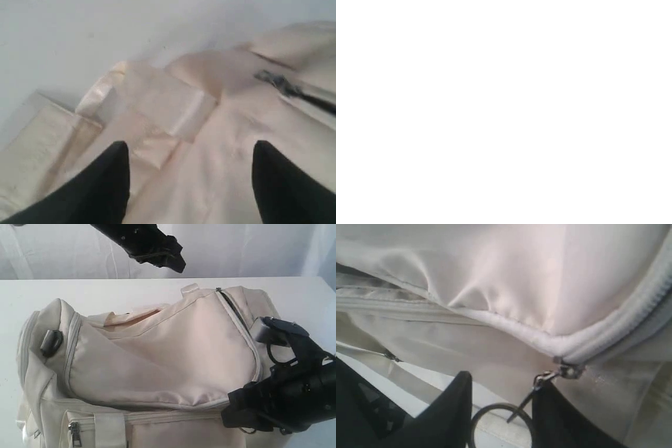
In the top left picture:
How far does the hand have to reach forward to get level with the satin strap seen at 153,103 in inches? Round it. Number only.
6

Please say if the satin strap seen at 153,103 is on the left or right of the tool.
left

